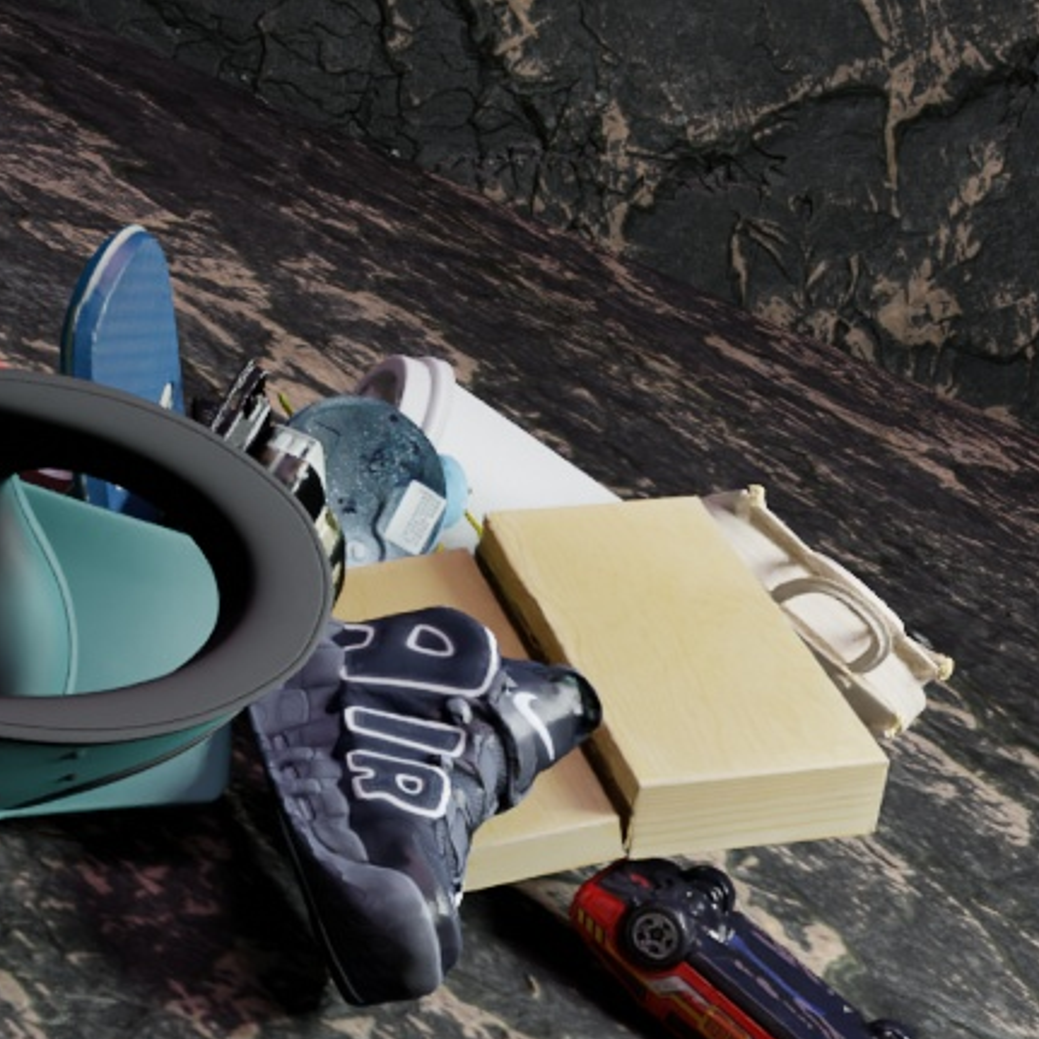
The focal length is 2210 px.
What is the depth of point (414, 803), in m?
0.898
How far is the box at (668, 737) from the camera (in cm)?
110.2
